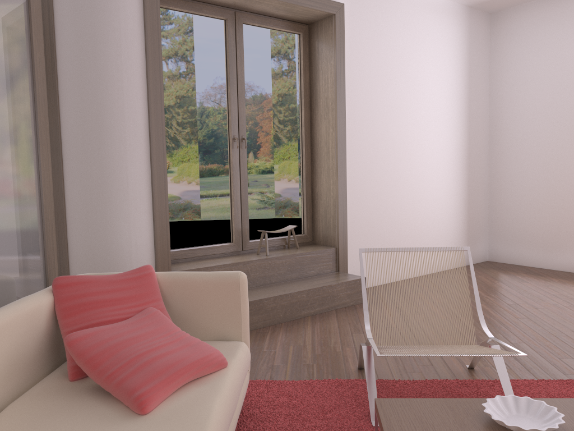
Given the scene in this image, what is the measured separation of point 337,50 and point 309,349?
2902mm

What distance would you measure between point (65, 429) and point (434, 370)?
7.29 ft

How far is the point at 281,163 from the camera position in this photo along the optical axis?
16.4ft

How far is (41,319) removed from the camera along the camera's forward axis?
206cm

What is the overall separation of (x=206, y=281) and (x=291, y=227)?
8.44 ft

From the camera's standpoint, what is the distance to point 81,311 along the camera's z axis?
214cm

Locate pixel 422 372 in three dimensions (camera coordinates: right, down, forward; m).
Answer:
(0.83, 0.96, 3.06)

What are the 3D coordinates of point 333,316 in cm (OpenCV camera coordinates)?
(40, 87, 430)

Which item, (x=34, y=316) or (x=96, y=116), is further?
(x=96, y=116)

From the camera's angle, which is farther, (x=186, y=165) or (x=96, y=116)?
(x=186, y=165)

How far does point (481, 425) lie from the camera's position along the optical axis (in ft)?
5.42

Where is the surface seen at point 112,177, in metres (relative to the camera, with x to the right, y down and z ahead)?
(-1.30, -0.28, 3.70)

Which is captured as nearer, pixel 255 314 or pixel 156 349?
pixel 156 349

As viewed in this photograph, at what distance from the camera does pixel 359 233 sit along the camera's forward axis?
520 centimetres

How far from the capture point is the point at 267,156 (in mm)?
4888

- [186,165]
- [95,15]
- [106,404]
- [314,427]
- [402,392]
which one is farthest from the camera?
[186,165]

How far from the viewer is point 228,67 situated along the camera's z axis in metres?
4.56

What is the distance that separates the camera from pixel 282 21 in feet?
16.1

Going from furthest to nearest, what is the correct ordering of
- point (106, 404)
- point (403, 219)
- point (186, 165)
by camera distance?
1. point (403, 219)
2. point (186, 165)
3. point (106, 404)

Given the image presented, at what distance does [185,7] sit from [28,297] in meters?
3.09

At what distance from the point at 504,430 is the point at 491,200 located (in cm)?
546

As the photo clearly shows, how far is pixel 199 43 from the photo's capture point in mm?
4385

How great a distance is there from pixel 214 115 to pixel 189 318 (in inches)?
98.2
